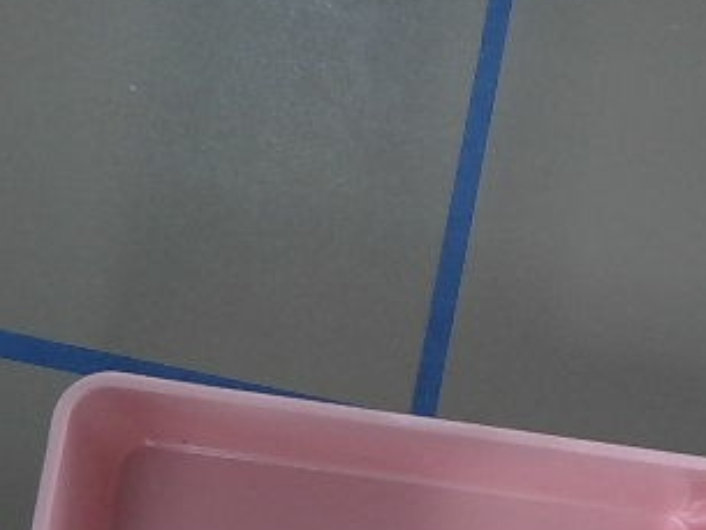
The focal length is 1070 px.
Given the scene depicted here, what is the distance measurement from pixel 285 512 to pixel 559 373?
0.12 meters

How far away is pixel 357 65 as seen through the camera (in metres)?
0.44

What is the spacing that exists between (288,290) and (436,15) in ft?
0.44

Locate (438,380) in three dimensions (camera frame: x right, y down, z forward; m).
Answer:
(0.033, 0.045, 0.416)

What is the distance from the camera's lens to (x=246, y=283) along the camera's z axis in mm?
415

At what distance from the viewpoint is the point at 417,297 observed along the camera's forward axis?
42.2 centimetres

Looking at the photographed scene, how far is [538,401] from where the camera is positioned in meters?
0.42

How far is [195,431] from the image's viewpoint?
0.36m

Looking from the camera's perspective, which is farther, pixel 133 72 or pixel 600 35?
pixel 600 35

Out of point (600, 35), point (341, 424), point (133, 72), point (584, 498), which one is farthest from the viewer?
point (600, 35)

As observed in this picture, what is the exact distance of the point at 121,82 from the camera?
427 millimetres

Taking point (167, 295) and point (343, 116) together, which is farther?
point (343, 116)

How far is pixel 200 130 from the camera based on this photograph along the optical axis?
42.7 centimetres

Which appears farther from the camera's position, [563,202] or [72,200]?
[563,202]

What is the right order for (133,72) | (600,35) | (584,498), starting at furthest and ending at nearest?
(600,35)
(133,72)
(584,498)

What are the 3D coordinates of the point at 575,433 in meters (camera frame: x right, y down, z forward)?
(0.088, 0.067, 0.418)

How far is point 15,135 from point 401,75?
0.15 meters

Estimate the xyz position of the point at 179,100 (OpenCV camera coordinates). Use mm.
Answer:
(-68, -65, 429)

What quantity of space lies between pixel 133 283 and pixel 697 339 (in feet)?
0.74

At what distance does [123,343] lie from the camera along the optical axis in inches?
15.86

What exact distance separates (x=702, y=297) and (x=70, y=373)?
25.4cm

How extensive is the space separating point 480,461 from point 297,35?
194 millimetres

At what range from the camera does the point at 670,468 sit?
322 mm
